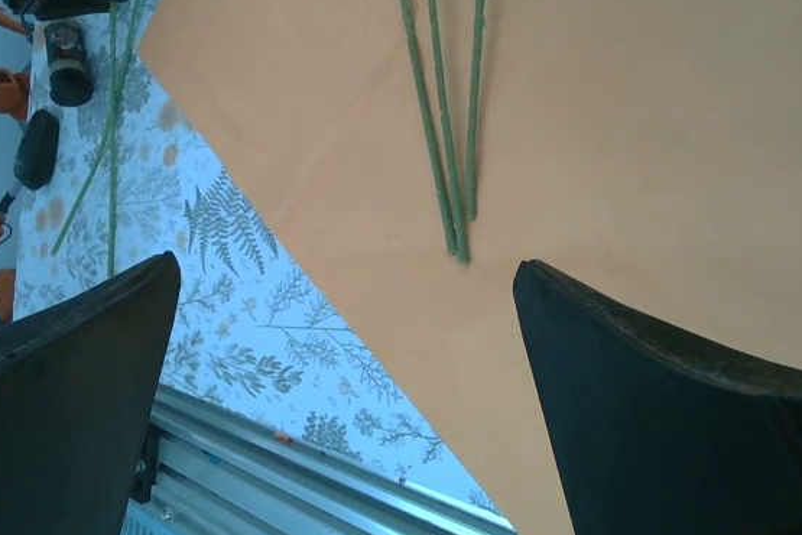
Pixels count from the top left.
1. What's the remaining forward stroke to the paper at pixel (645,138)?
Approx. 12.1 cm.
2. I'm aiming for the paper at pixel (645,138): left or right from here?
Right.
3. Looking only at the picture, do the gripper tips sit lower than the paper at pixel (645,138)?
Yes.
